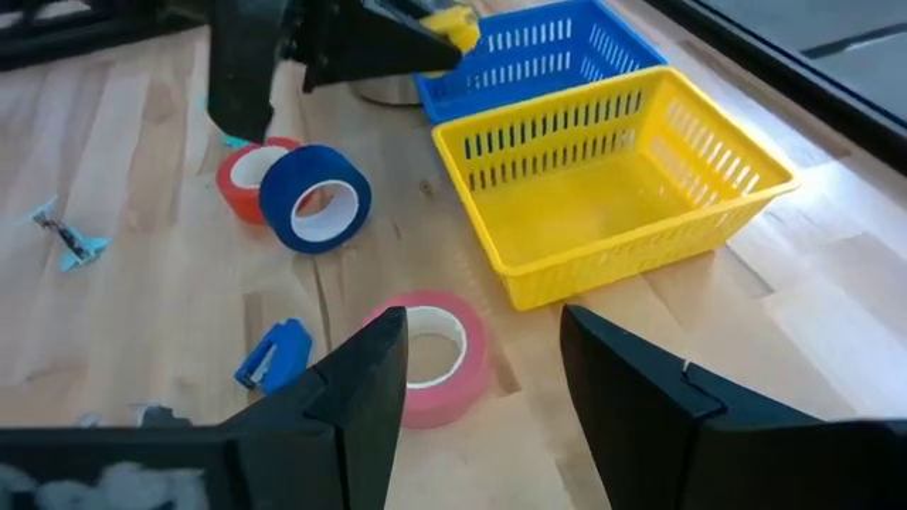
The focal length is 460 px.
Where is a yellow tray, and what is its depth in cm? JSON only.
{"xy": [612, 177], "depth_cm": 30.2}
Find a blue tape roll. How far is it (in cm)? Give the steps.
Position in the image: (313, 167)
Endpoints: (276, 162), (350, 237)
Apparent size = sqrt((350 - 276)^2 + (237 - 162)^2) = 105 px
True size: about 6.2 cm
Distance from the camera = focal length * true size / apparent size = 460 * 6.2 / 105 = 27.2 cm
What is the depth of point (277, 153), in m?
0.326
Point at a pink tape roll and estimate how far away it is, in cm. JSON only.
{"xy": [442, 316], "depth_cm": 22.8}
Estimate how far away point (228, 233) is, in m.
0.309
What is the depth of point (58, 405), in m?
0.241
